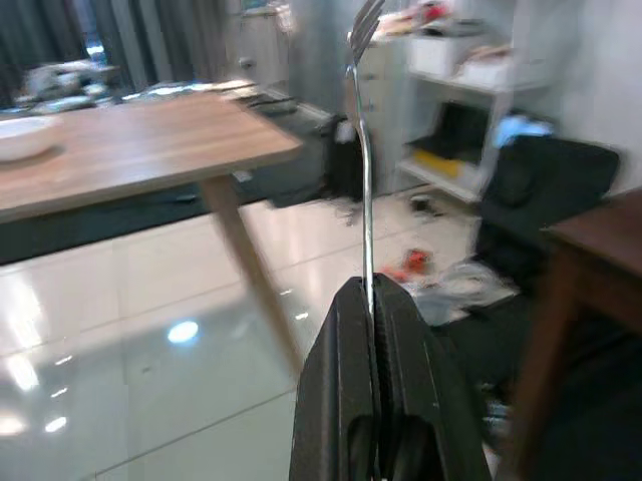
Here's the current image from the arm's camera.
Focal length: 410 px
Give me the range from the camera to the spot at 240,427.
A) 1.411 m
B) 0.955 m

B) 0.955 m

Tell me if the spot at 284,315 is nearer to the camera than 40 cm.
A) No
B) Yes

A) No

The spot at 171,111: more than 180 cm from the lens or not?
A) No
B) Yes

A) No

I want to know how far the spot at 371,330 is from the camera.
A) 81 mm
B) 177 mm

A) 81 mm

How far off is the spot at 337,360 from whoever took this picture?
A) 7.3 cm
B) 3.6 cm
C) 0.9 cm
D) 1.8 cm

A) 7.3 cm

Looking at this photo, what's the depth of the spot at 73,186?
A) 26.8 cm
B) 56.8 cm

B) 56.8 cm

